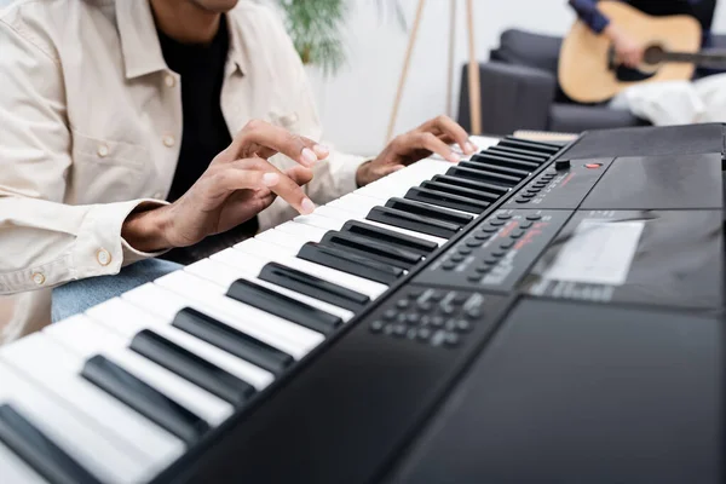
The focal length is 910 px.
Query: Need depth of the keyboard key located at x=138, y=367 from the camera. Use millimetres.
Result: Looks like 546 millimetres.
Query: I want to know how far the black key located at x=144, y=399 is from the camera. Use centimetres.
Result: Maybe 51.8 centimetres.
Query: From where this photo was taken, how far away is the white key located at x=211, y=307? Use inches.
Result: Roughly 23.8 inches from the viewpoint.
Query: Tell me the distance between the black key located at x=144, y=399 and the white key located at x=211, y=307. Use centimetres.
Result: I get 10.1 centimetres.
